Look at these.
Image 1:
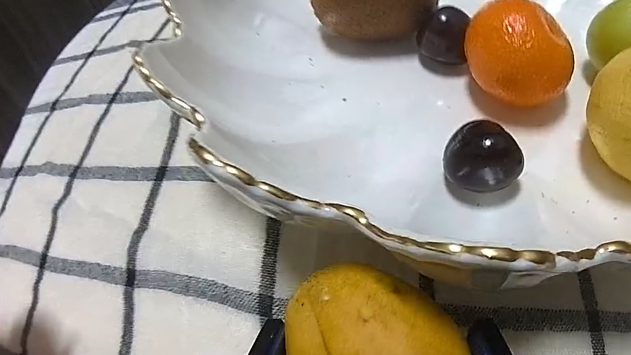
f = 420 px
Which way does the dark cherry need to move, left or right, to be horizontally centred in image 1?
Left.
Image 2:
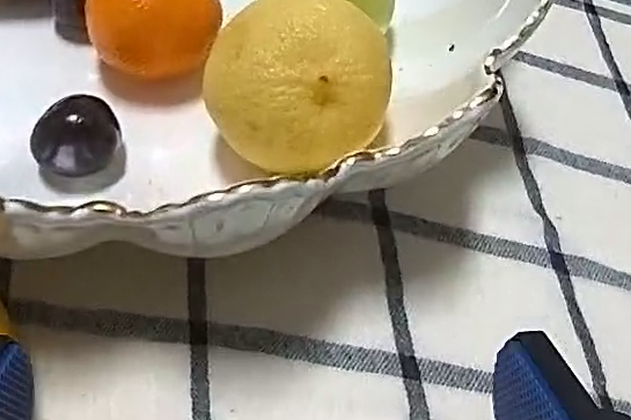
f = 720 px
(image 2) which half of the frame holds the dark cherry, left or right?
Left.
